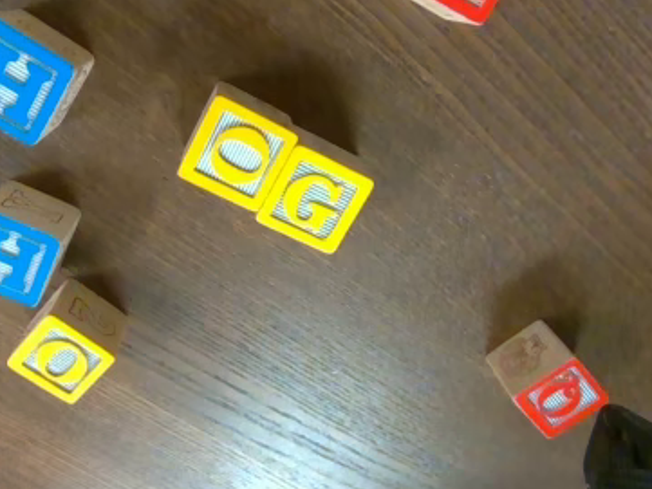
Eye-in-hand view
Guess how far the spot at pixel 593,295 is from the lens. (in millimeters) around 268 mm
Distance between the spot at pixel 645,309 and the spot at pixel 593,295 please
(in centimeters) around 2.7 cm
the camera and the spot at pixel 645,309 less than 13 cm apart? no
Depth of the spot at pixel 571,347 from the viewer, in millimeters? around 278 mm
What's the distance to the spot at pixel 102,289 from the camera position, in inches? around 9.3 in
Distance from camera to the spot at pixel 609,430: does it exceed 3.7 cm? yes
